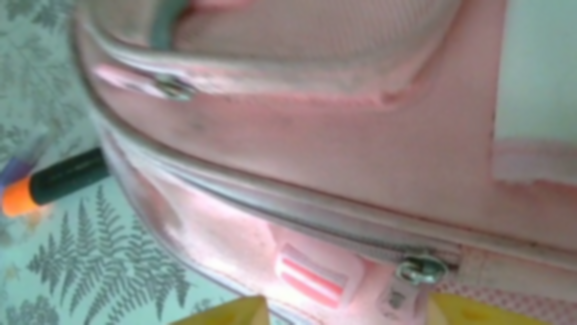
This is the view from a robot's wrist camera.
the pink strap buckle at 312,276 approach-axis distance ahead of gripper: 2 inches
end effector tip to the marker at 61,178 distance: 12 inches
